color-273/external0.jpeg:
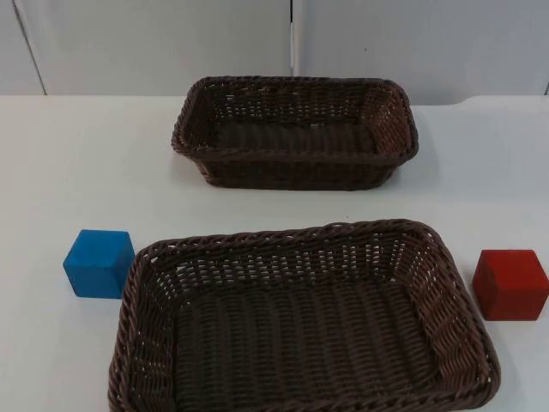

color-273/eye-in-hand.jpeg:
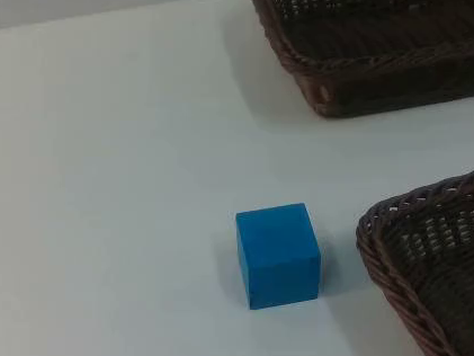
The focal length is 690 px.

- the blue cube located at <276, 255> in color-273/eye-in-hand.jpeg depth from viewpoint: 44.7 cm
